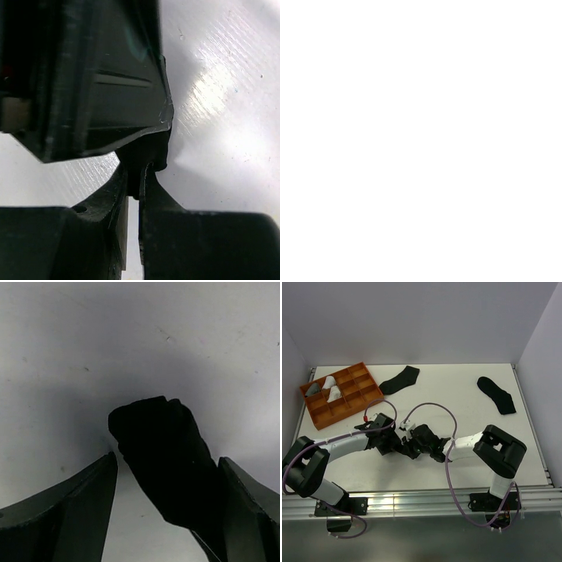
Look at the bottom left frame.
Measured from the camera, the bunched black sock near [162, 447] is 14.2 cm away.
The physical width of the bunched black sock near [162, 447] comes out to 3.8 cm.
